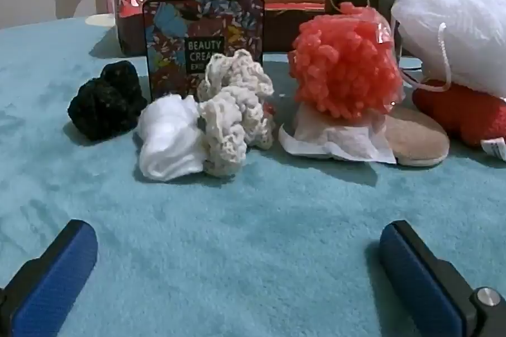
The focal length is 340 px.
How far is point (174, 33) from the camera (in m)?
0.182
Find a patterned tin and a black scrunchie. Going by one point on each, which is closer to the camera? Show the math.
Patterned tin: at (204, 41), depth ≈ 18.7 cm
Black scrunchie: at (106, 102), depth ≈ 15.5 cm
Compare the depths: 15.5 < 18.7
Answer: black scrunchie
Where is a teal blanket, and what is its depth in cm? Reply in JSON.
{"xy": [237, 241], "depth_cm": 11.2}
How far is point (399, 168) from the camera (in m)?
0.149
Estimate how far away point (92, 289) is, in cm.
9.1
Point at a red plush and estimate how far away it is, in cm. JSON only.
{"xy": [466, 116], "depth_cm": 15.7}
